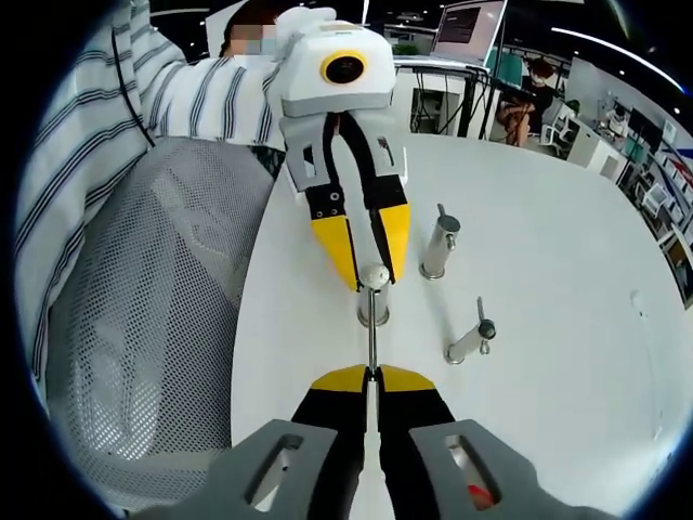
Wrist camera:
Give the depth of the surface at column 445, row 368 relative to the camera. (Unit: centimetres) That's 16.3 centimetres.
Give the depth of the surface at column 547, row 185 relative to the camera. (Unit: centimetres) That's 33.0 centimetres.
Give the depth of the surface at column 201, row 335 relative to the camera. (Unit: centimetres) That's 18.4 centimetres.
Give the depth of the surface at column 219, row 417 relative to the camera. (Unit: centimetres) That's 15.8 centimetres.
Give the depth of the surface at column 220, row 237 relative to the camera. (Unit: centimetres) That's 23.8 centimetres.
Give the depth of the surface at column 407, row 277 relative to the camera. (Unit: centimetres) That's 21.6 centimetres.
